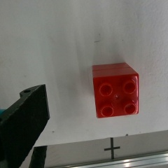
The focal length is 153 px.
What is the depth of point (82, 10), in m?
0.121
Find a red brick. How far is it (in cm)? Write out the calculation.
Position in the image: (115, 90)
Opposite edges: (94, 92), (138, 87)
Size in pixels = √((138 − 94)² + (92 − 87)²) = 44 px
Real size ≈ 3.0 cm
Distance = focal length × real size ÷ size in pixels = 153 × 3.0 ÷ 44 = 10.4 cm
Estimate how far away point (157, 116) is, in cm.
16.0
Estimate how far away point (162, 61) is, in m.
0.142
